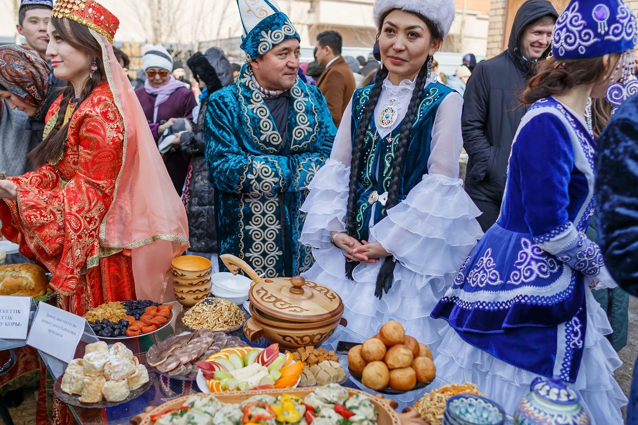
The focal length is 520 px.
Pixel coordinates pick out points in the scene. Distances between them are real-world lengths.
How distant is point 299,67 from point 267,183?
0.68 m

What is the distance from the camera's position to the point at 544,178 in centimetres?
164

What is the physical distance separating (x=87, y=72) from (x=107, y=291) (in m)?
1.02

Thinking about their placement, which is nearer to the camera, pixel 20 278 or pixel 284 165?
pixel 20 278

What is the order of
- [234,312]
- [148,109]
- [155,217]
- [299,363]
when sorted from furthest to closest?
[148,109] → [155,217] → [234,312] → [299,363]

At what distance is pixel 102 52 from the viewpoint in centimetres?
229

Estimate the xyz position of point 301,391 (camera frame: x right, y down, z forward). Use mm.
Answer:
(-46, 465, 1340)

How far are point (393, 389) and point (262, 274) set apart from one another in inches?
61.3

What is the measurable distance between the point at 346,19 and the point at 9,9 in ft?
43.5

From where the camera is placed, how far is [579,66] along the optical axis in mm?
1703

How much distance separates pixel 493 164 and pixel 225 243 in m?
1.98

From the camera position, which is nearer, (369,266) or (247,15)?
(369,266)

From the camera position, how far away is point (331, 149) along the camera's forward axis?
3.00m

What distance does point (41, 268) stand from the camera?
2.47 meters

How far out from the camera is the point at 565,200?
163cm

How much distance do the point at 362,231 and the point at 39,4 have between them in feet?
11.3

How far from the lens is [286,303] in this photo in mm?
1733

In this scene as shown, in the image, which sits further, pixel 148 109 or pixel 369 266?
pixel 148 109

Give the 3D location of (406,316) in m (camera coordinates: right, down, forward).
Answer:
(0.35, 0.41, 2.06)

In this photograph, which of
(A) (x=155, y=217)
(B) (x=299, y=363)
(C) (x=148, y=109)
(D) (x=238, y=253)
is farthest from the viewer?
(C) (x=148, y=109)

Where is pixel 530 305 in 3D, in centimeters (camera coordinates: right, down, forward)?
(68, 30, 169)

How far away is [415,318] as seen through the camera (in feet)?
6.76

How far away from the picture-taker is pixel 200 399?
1268 millimetres
